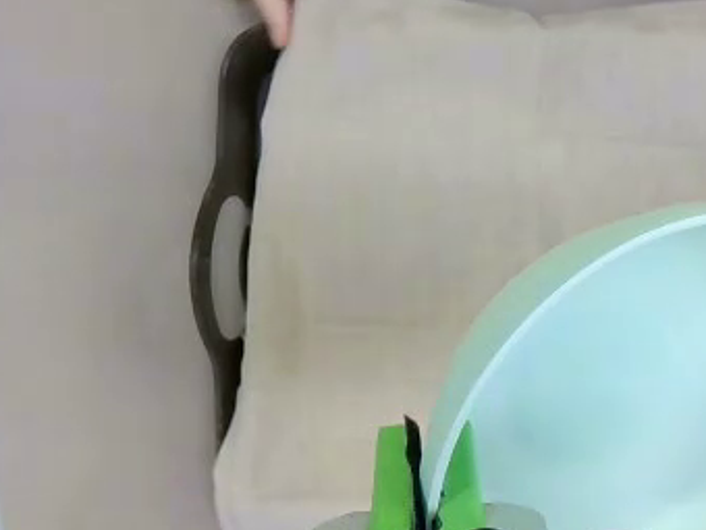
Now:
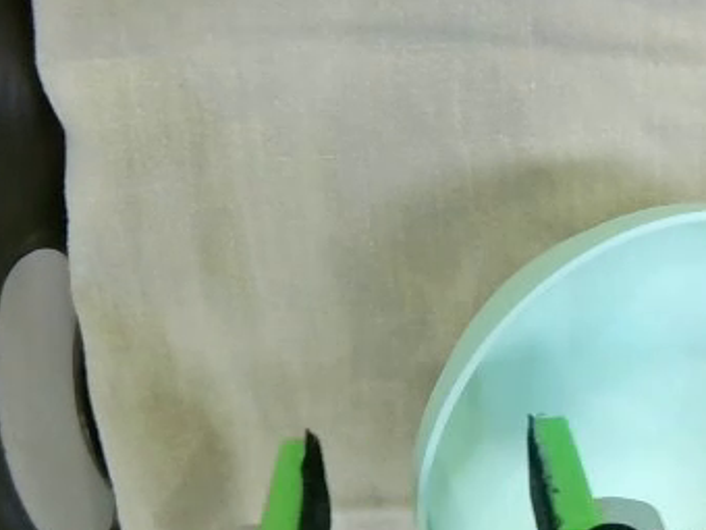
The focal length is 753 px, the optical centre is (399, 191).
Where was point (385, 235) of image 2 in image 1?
[372, 197]
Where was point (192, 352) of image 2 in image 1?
[292, 242]
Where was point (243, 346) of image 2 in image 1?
[313, 240]
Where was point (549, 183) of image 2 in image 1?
[439, 180]
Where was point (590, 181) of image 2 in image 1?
[457, 180]
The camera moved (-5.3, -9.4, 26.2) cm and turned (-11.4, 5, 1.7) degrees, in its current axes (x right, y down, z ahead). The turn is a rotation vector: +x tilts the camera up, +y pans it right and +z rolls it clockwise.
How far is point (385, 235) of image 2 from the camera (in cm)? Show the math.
In image 1: (372, 197)
Lens distortion: small
Corrected for the turn = (372, 197) rotated by (11.4, -5, -1.7) degrees = (302, 47)
Shift in y = 47 - 235 = -188 px
Pixels from centre = 47 - 191 = -144 px
Depth = (focal length * move down - pixels from centre * move ahead) / shift = (753 * (-9.4) - (-144) * 26.2) / (-188) = (-7078.2 - (-3772.8)) / (-188) = -3305.4 / (-188) = 17.6 cm
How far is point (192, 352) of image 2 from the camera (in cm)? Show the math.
In image 1: (292, 242)
Lens distortion: too large to triangulate
Depth by eye: about 17.4 cm
